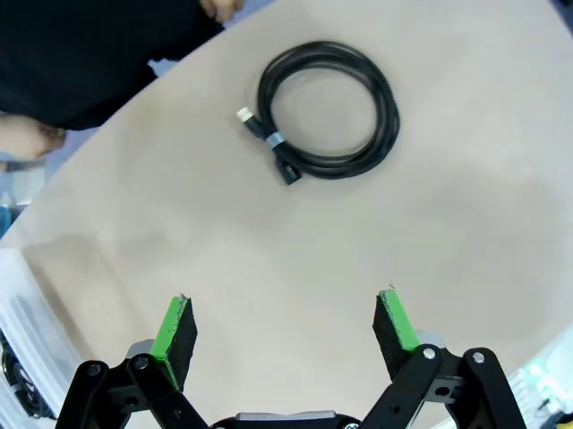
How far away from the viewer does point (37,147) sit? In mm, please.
411 millimeters.

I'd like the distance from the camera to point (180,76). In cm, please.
34.6 centimeters.

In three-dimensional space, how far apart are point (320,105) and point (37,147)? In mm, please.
451 millimeters.

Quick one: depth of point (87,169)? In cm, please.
36.5 centimeters.

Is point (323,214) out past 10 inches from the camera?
Yep.

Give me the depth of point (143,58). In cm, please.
39.9 centimeters.

